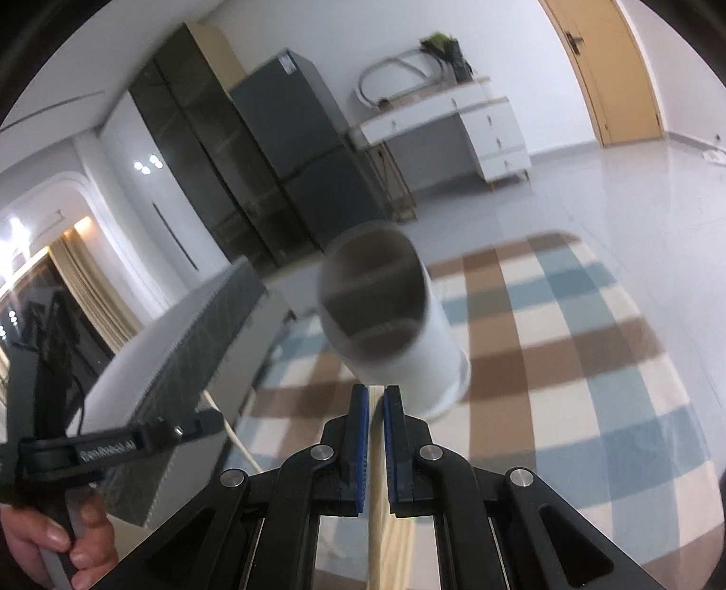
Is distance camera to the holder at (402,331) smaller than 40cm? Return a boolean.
True
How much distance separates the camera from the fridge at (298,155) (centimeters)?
162.1cm
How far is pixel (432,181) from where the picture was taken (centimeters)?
212.8cm
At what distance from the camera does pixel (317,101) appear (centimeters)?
142.1cm
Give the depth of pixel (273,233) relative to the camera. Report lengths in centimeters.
206.8cm
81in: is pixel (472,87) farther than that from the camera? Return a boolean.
False
